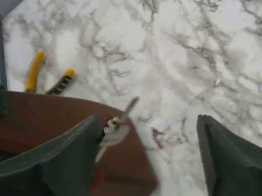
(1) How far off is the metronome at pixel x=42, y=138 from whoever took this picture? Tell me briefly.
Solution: About 0.17 m.
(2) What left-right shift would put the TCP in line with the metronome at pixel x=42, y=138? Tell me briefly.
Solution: 0.08 m left, more or less.
